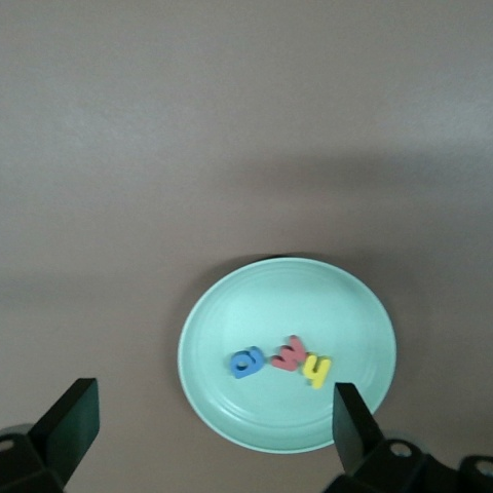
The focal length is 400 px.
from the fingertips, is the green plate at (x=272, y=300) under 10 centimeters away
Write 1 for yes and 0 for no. 0
